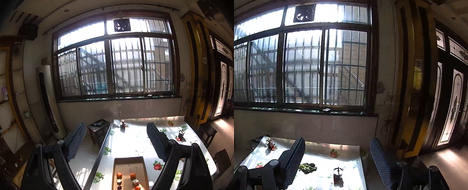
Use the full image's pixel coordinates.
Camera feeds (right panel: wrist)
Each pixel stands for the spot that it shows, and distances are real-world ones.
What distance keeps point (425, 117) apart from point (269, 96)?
7.185 feet

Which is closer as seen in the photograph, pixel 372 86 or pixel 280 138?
pixel 280 138

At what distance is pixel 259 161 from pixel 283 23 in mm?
1739

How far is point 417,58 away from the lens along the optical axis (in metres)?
1.133

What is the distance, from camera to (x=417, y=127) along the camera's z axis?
1287 mm

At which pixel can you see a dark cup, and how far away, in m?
[337, 175], 0.579 m

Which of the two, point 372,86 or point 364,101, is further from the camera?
point 364,101

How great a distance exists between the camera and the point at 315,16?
1369 mm

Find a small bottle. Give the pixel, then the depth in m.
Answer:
(270,144), 0.748 m

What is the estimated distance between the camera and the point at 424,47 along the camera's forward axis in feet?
3.617

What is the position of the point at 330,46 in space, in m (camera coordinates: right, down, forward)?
(-0.253, -0.658, 1.481)

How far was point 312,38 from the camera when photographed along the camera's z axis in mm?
1441

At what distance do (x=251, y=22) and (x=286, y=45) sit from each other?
96.2 centimetres

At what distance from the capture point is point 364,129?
1574 millimetres

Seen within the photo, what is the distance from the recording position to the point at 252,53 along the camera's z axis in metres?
1.323

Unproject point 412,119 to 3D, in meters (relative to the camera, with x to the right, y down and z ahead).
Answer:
(0.733, 0.269, 1.260)

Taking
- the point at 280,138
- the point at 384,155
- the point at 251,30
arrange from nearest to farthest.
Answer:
the point at 384,155, the point at 280,138, the point at 251,30

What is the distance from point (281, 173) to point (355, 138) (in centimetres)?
162.1

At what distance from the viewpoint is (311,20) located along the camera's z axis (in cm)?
135.4
